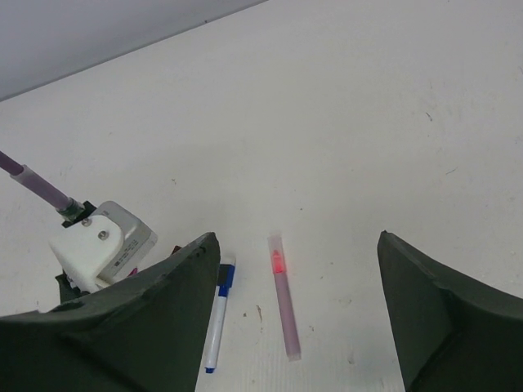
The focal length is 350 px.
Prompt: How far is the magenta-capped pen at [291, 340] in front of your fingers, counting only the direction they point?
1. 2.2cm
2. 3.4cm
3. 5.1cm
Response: 1

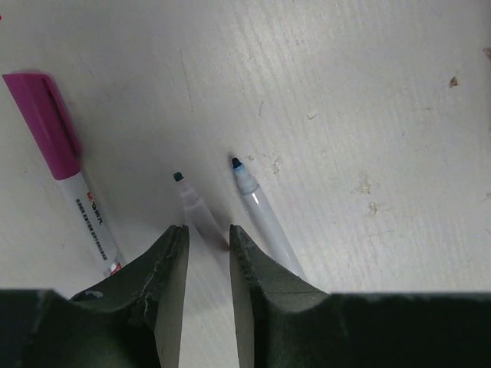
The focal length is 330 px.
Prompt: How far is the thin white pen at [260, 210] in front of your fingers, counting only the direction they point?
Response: 0.5cm.

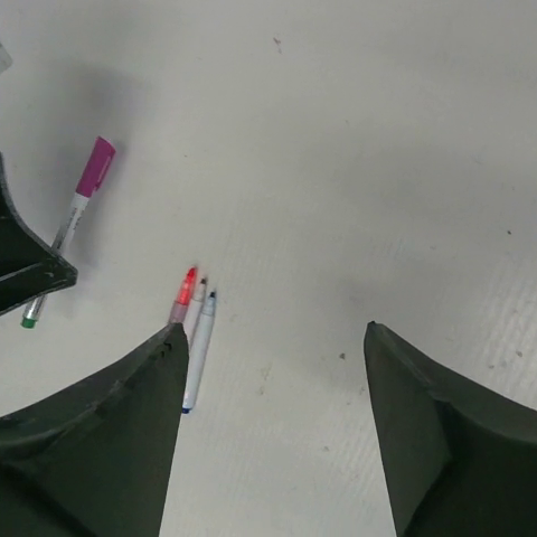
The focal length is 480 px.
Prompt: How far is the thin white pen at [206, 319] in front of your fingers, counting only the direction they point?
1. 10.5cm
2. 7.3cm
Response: 1

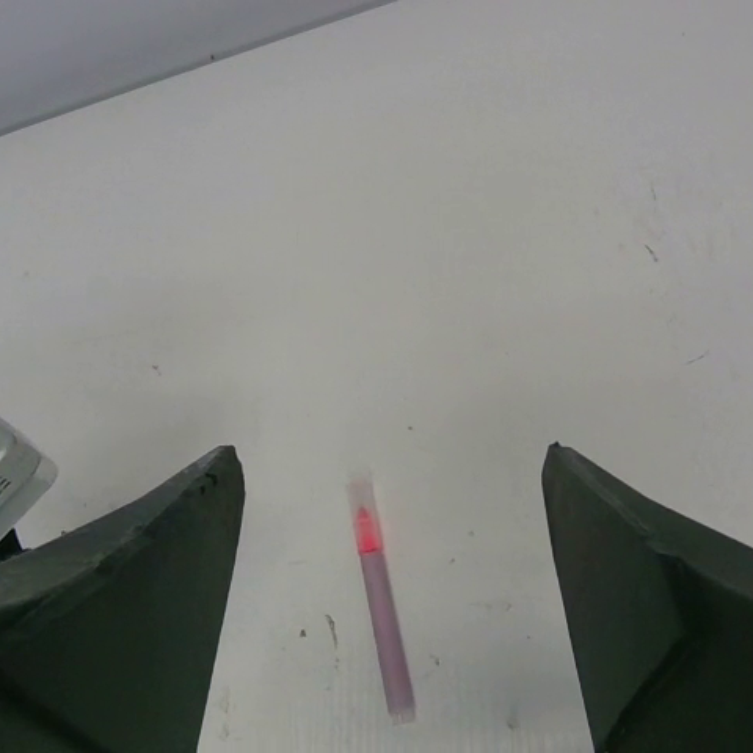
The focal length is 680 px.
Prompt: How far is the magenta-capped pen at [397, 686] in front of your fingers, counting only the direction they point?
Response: 1.0cm.

